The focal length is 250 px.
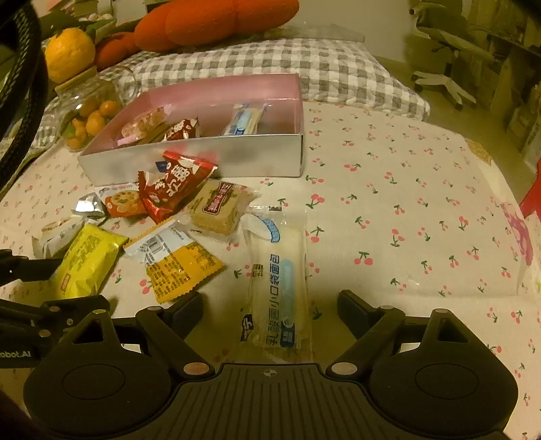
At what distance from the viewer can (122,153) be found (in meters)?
0.21

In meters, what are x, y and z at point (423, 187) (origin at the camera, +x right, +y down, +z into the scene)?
(0.159, -0.049, 0.227)

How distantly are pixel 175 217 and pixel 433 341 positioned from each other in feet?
0.67

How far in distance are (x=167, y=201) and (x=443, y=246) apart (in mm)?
238

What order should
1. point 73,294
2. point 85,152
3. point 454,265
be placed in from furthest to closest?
1. point 85,152
2. point 454,265
3. point 73,294

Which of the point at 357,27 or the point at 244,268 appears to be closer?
the point at 244,268

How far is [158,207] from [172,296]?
9.0 centimetres

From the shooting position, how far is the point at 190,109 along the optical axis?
0.35 meters

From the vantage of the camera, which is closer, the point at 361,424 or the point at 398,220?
the point at 361,424

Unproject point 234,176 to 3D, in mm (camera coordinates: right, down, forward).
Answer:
(-35, -55, 235)

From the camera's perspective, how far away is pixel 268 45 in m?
0.36

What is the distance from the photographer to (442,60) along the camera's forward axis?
1224 mm

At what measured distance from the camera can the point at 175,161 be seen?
0.20 metres

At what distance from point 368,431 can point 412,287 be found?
0.15 m

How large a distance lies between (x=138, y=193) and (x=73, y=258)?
89 mm

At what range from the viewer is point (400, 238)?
186 millimetres

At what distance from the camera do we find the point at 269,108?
0.33 m

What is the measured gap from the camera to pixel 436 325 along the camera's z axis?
0.07m

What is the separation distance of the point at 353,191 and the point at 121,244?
206 millimetres

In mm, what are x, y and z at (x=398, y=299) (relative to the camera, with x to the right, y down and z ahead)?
(88, 45, 154)

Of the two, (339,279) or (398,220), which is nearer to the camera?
(339,279)

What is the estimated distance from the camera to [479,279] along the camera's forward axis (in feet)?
0.51

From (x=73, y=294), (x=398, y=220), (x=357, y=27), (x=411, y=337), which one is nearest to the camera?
(x=411, y=337)
